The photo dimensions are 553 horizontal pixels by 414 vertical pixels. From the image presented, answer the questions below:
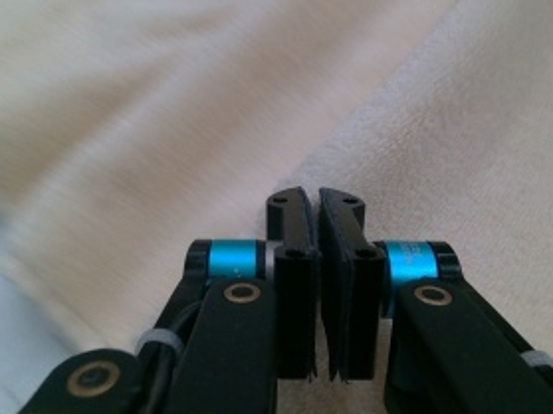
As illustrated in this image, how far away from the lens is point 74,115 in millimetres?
196

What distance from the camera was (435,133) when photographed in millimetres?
182

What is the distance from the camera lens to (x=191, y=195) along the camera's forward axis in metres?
0.172

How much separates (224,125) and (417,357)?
5.73 inches

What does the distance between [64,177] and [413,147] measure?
145 mm

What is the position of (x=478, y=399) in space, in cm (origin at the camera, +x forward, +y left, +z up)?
(5.2, -2.4, -2.3)

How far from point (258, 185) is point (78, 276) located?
75 millimetres

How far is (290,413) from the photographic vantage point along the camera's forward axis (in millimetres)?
105

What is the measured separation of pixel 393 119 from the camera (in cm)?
18.2

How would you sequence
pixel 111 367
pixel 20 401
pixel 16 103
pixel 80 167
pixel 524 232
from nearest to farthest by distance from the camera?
pixel 111 367 → pixel 20 401 → pixel 524 232 → pixel 80 167 → pixel 16 103

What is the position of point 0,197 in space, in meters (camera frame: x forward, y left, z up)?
(0.173, 0.112, 0.004)

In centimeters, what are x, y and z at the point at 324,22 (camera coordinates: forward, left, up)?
(22.8, -2.5, 9.8)

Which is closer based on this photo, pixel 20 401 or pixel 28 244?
pixel 20 401

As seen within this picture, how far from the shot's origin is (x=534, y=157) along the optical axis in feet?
0.587

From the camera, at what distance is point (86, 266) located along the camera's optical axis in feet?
0.511

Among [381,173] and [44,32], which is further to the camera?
[44,32]

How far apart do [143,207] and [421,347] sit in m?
0.130

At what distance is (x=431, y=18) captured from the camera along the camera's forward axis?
0.228 metres

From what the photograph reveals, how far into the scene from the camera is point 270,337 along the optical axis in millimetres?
63

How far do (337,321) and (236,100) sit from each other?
0.454 ft

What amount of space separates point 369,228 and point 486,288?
0.044 meters

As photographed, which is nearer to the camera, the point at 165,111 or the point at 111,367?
the point at 111,367

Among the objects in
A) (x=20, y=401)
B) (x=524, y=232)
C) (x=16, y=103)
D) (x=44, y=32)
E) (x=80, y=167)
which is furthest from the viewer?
(x=44, y=32)
